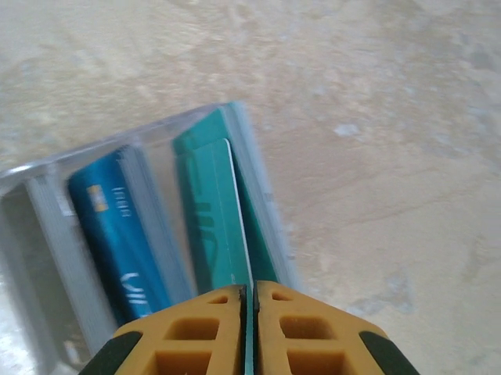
Is the TCP nearer the thin teal credit card at (215, 226) or the blue credit card at (125, 234)? The thin teal credit card.
